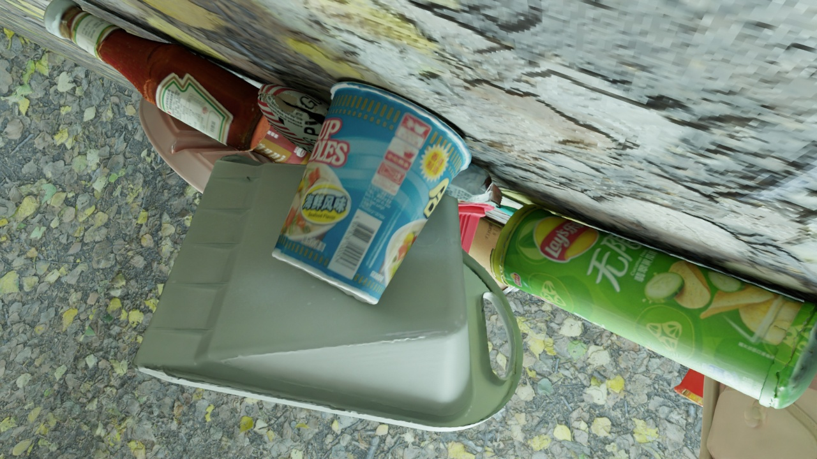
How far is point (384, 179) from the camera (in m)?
0.309
